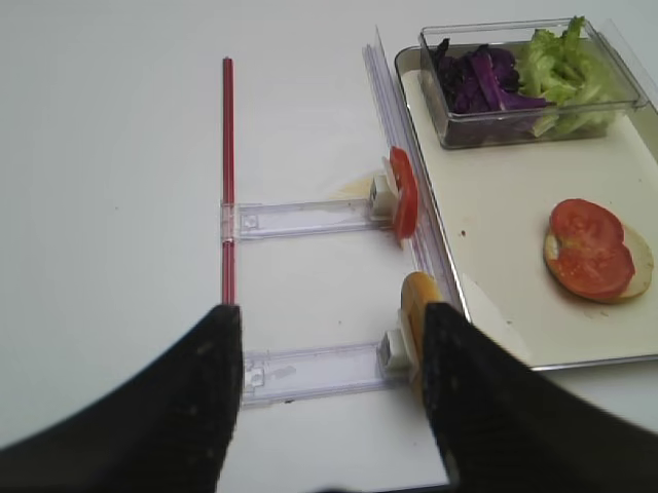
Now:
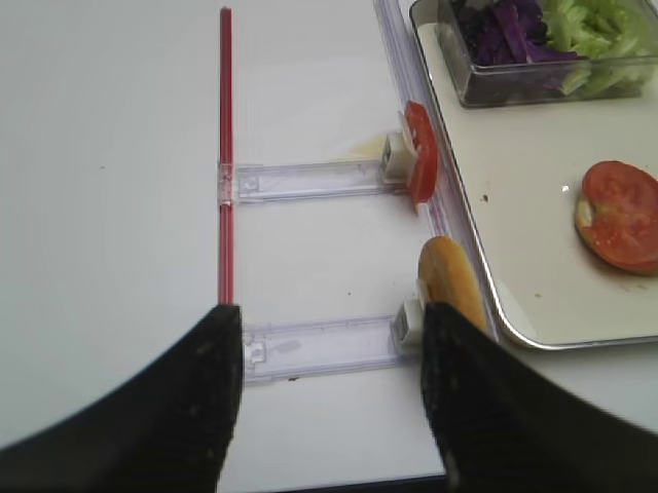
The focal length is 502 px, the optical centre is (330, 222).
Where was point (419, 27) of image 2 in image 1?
[404, 75]
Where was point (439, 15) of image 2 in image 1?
[422, 64]
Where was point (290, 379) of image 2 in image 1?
[286, 401]
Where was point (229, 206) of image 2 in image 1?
[231, 243]
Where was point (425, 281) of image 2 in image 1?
[406, 312]
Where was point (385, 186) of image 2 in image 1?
[372, 223]
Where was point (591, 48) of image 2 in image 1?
[559, 95]
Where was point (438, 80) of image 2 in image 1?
[420, 124]
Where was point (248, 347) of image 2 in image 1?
[248, 372]
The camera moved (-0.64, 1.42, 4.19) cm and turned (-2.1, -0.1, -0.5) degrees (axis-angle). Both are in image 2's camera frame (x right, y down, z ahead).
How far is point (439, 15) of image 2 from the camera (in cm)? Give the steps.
Same point in image 1: (422, 64)
Lens distortion: small
Corrected for the turn = (422, 64) rotated by (2.1, 0.1, 0.5) degrees = (426, 44)
Disparity in y = 44 - 15 = 29 px
Pixels from centre = 44 - 222 = -178 px
Depth = (focal length * move down - pixels from centre * move ahead) / disparity = (502 * 1.42 - (-178) * 4.19) / 29 = (712.84 - (-745.82)) / 29 = 1458.66 / 29 = 50.3 cm
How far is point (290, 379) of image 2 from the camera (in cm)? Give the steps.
Same point in image 1: (286, 401)
Lens distortion: small
Corrected for the turn = (286, 401) rotated by (2.1, 0.1, 0.5) degrees = (286, 380)
Disparity in x = 286 - 290 = -4 px, too small to triangulate
Depth: about 33.1 cm
